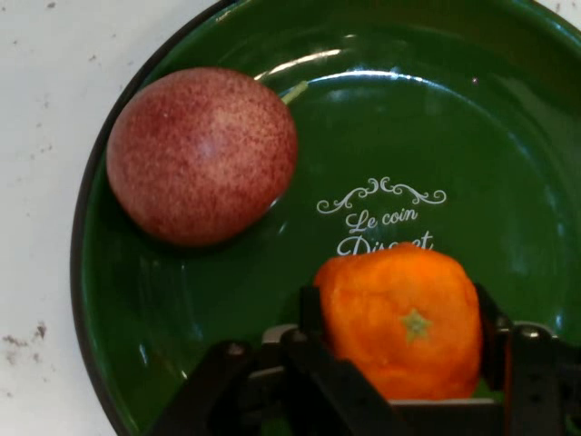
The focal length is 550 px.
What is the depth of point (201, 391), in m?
0.116
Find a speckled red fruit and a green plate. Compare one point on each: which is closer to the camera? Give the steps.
Speckled red fruit: at (202, 153), depth ≈ 17.2 cm
Green plate: at (509, 137), depth ≈ 23.6 cm
Depths: 17.2 < 23.6
Answer: speckled red fruit
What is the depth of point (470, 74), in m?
0.238
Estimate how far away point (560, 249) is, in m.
0.227
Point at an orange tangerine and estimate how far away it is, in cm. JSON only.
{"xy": [400, 319], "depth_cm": 15.7}
